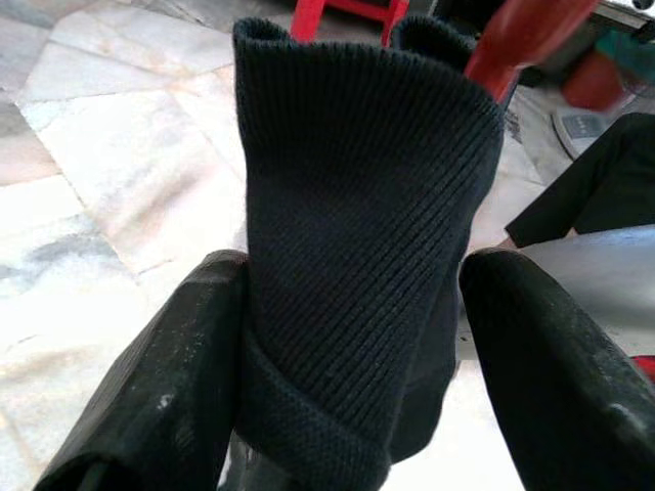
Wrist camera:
farther from camera: the dark ribbed knit garment at 353,257 than the surface at 199,93? Write 1 for yes and 0 for no.
0
For this image, is the surface at 224,181 less than 0.6 meters away from the camera? Write 1 for yes and 0 for no.
0
what is distance of the surface at 368,327 to the camera
Roughly is fine.
0.07 meters
From the camera, how far is the surface at 473,317? Roughly is fine.
0.09 meters
What is the depth value of the surface at 238,281? Roughly is fine.
0.08 meters
The surface at 70,99 closer than 2 meters to the lens? Write 1 for yes and 0 for no.
1
